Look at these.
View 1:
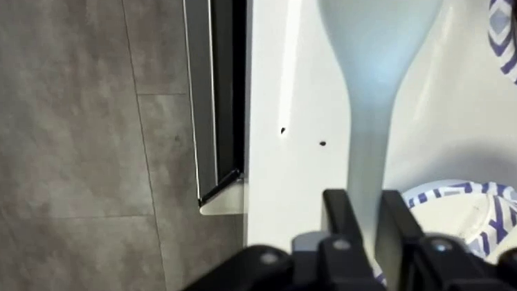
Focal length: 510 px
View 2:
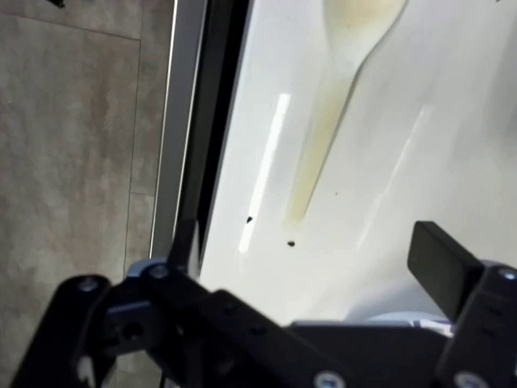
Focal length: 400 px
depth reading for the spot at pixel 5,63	99 cm.
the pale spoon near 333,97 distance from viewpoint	20 cm.
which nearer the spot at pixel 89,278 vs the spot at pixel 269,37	The spot at pixel 89,278.
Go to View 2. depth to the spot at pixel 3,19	94 cm.
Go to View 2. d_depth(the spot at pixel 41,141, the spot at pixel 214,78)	86 cm.
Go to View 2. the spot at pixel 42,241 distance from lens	131 cm.
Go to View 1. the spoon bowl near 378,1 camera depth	15 cm.
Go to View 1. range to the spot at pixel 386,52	16 cm.
